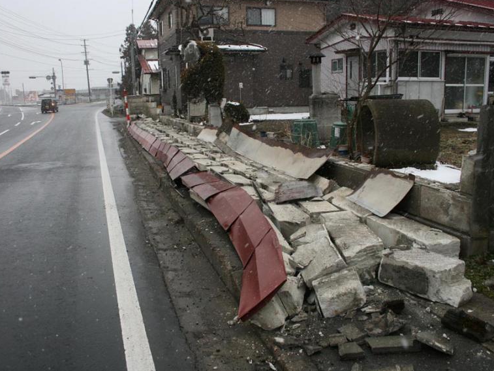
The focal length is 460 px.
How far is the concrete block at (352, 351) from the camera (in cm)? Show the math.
Endpoints: (337, 351), (364, 352)
True size ≈ 17.5 cm
Apparent size = √((364 - 337)² + (352 - 351)²) = 27 px
Depth = focal length × true size / apparent size = 460 × 17.5 / 27 = 298.1 cm
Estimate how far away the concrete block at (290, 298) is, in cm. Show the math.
Endpoints: (290, 275), (290, 316)
True size ≈ 32.7 cm
Apparent size = 316 - 275 = 41 px
Depth = focal length × true size / apparent size = 460 × 32.7 / 41 = 366.9 cm
